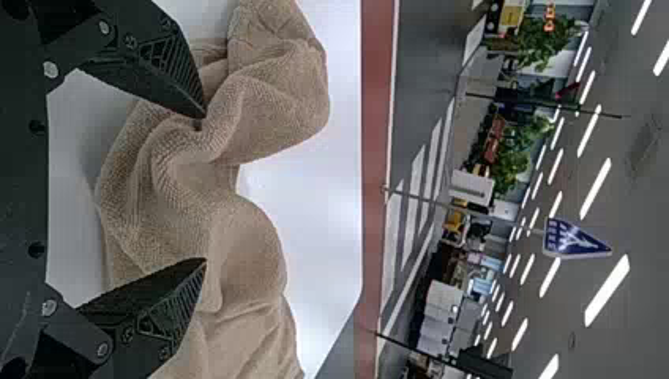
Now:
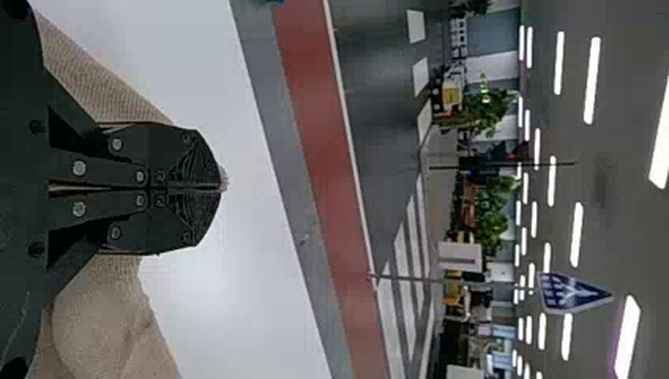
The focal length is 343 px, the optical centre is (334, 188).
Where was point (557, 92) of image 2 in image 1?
[633, 32]
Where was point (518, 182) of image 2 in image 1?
[551, 125]
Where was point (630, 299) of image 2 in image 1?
[625, 257]
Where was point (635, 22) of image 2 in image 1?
out of view
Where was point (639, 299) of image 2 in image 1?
[631, 258]
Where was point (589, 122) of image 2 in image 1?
[657, 74]
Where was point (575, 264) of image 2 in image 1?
[582, 217]
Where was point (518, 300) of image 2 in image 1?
[513, 239]
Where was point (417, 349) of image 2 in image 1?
[409, 262]
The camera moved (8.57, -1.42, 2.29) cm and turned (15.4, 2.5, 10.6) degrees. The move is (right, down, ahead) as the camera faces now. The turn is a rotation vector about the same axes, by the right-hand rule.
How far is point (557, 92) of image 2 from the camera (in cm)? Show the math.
Same point in image 1: (633, 32)
Lens distortion: small
With the camera's turn undone = (633, 32) rotated by (-15.4, -2.5, -10.6) degrees = (560, 93)
Parallax in x = 560 − 557 = 3 px, too small to triangulate
Depth by eye ≈ 718.7 cm
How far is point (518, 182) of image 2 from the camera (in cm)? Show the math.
Same point in image 1: (551, 125)
Lens distortion: small
With the camera's turn undone = (551, 125) rotated by (-15.4, -2.5, -10.6) degrees = (519, 182)
Parallax in x = 519 − 518 = 1 px, too small to triangulate
Depth by eye ≈ 1243.4 cm
